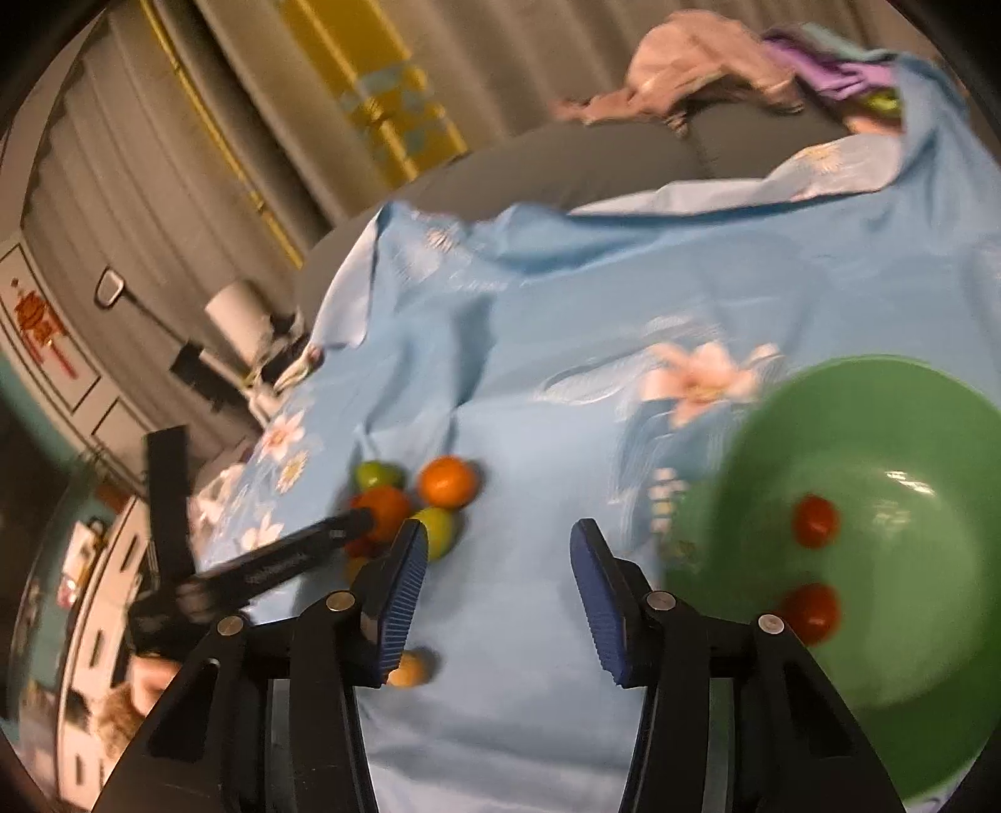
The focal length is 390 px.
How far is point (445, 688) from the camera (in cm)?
19.3
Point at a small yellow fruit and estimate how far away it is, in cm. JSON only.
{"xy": [411, 673], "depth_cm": 19.7}
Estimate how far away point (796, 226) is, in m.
0.32
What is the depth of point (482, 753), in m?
0.15
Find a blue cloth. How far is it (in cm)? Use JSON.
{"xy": [508, 337], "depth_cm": 42.7}
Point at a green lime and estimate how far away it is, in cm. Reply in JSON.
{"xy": [439, 523], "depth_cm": 26.2}
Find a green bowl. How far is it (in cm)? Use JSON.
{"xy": [832, 438], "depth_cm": 15.5}
